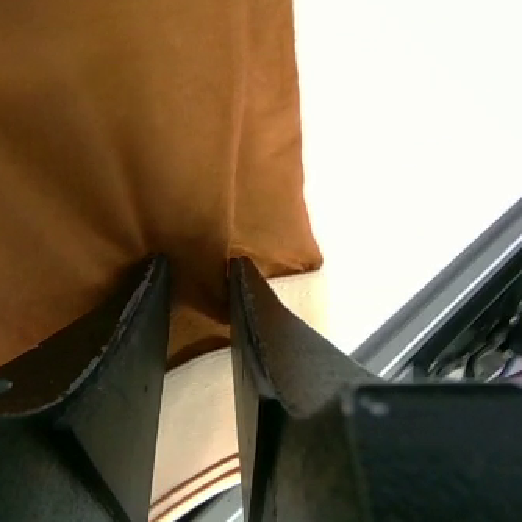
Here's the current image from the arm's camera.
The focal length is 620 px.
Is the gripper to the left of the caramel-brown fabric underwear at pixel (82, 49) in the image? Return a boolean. false
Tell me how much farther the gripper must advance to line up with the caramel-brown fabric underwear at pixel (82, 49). 0.3 in
